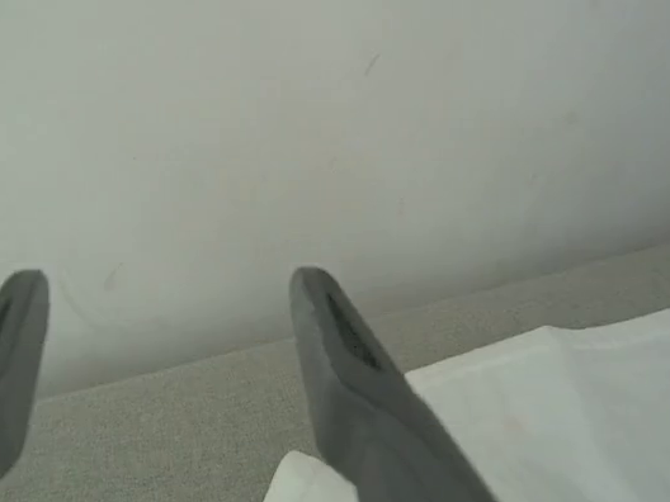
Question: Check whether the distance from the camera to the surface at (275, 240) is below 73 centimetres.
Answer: yep

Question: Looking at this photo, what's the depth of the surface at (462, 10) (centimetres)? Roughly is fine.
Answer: roughly 38 centimetres

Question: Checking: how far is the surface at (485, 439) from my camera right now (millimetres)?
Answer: roughly 340 millimetres

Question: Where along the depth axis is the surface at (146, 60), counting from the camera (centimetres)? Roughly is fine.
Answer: roughly 34 centimetres

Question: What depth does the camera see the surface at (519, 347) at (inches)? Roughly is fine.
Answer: roughly 15 inches

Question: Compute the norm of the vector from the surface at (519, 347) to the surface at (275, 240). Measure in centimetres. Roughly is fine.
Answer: roughly 19 centimetres

